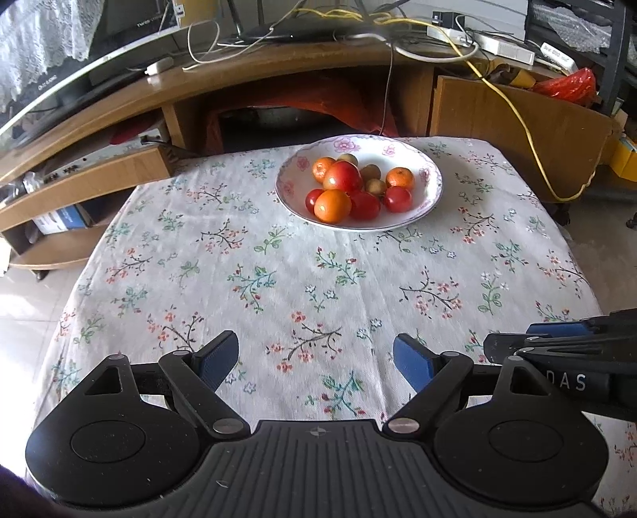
Question: Estimate, in the real 3D scene, the distance from the wooden TV cabinet at column 239, row 80 to the big red apple at column 342, row 177.
Options: 22.0 centimetres | 156.3 centimetres | 42.3 centimetres | 81.3 centimetres
Answer: 22.0 centimetres

Question: Between the wooden TV cabinet at column 239, row 80 and the big red apple at column 342, row 177, which is nearer the lens?
Options: the wooden TV cabinet | the big red apple
Answer: the big red apple

Question: Please report the distance between the lens and the spot at column 290, row 266.
Options: 14.9 centimetres | 27.9 centimetres
Answer: 27.9 centimetres

Question: Work out how far the white floral cloth at column 279, row 279 is from the camera's viewpoint.
Options: 127.3 centimetres | 12.5 centimetres | 27.0 centimetres | 58.7 centimetres
Answer: 27.0 centimetres

